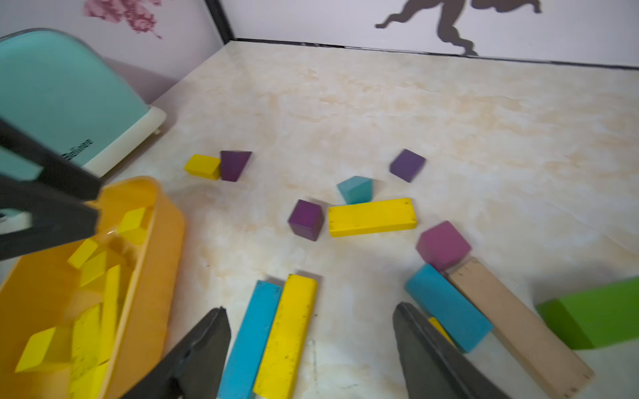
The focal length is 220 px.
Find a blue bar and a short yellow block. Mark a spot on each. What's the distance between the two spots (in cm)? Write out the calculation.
Blue bar: pixel (240, 371), depth ~ 18.8 cm
Short yellow block: pixel (389, 215), depth ~ 23.8 cm
Gap in the image plane ~ 18.5 cm
Depth gap = 23.8 - 18.8 = 5.0 cm
Straight-line distance = sqrt(gap in the image plane**2 + depth gap**2) = sqrt(18.5**2 + 5.0**2) = 19.2 cm
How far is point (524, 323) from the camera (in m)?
0.169
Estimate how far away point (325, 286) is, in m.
0.225
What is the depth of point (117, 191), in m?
0.286
